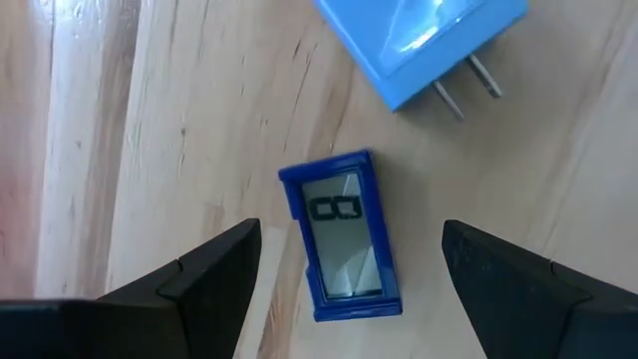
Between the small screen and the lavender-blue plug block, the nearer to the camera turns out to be the lavender-blue plug block.
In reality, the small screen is 3.2 cm wide.
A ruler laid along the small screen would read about 6.3 cm.
